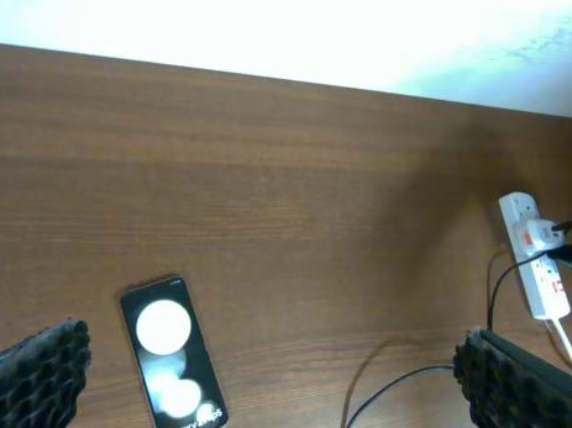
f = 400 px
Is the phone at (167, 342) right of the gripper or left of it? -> left
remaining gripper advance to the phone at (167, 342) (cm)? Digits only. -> 25
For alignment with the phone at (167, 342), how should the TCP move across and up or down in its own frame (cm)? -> 12 to the left; 25 down
